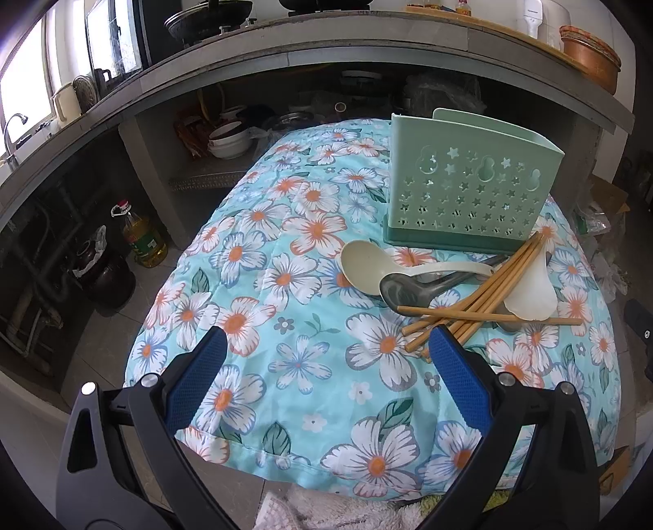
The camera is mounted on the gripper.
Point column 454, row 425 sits 13.8cm from the camera.
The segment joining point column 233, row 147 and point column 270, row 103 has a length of 41.3cm.
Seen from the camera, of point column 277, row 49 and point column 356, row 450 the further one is point column 277, row 49.
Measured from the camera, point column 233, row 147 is 75.1cm away.
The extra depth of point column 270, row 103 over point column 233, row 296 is 74.3cm.
